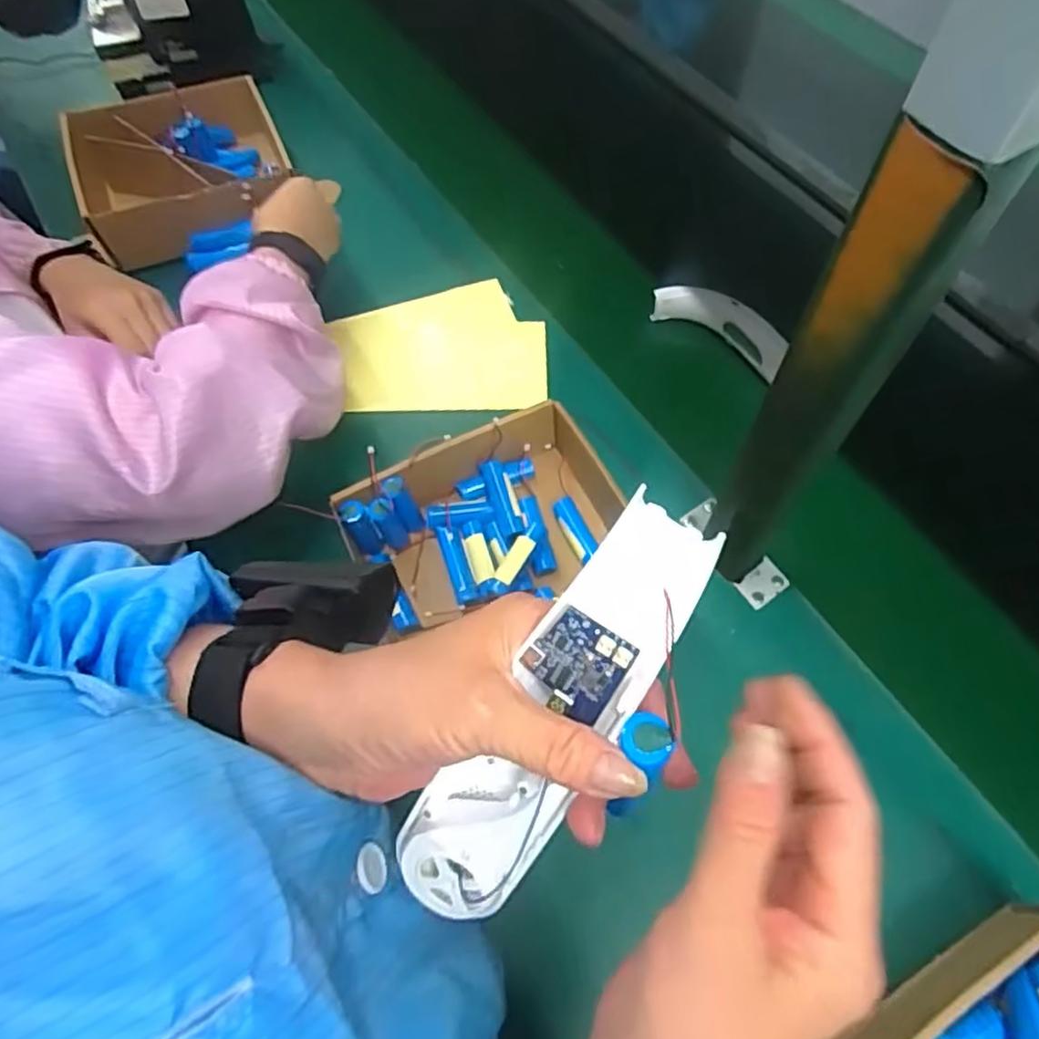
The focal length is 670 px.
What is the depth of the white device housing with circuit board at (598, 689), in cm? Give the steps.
Edges: (686, 525), (427, 910)
Actual size ~ 17.9 cm
Size in pixels = sqrt((686 - 427)**2 + (910 - 525)**2) = 464 px
Distance from the camera = focal length * actual size / size in pixels = 670 * 17.9 / 464 = 25.8 cm
